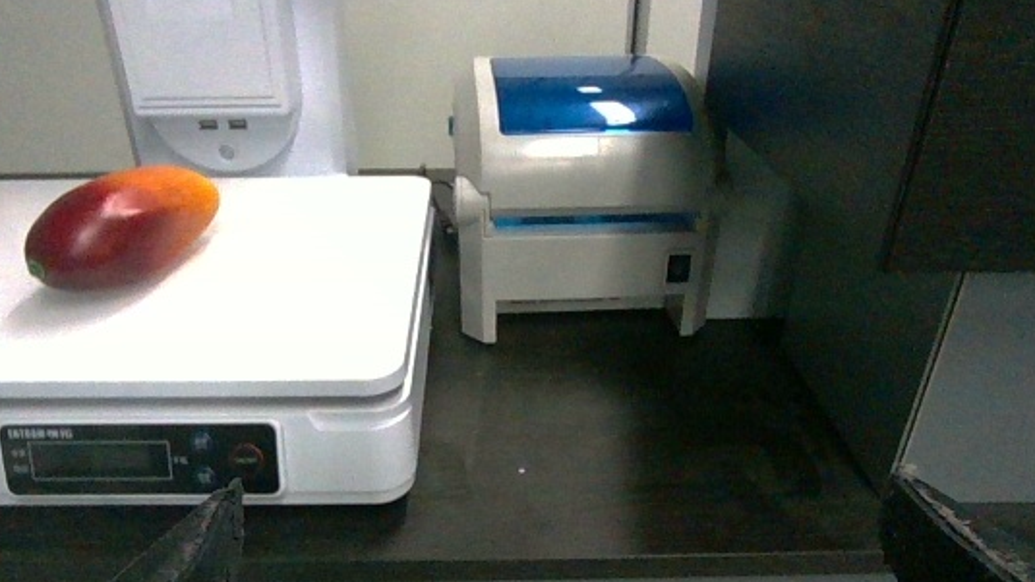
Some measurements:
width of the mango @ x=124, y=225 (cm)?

Roughly 6.0 centimetres.

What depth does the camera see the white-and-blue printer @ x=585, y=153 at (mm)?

Roughly 489 millimetres.

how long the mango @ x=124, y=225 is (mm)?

Roughly 111 millimetres.

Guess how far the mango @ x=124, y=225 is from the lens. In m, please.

Roughly 0.408 metres.

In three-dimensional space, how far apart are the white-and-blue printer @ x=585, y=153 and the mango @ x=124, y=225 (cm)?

Roughly 27.1 centimetres.

